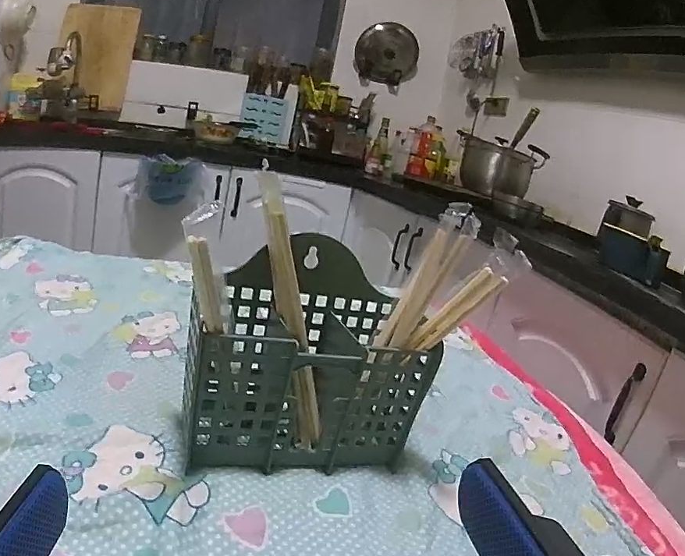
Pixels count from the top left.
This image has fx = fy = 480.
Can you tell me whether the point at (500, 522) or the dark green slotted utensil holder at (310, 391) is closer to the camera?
point at (500, 522)

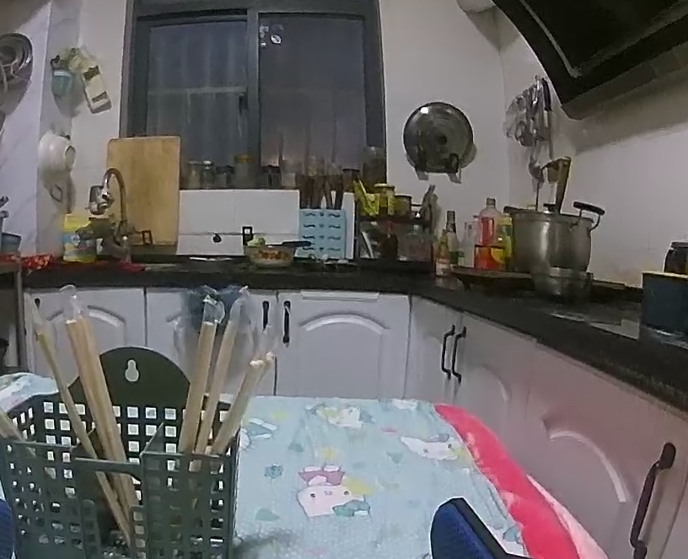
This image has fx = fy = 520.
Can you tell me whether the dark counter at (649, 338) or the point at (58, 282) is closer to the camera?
dark counter at (649, 338)

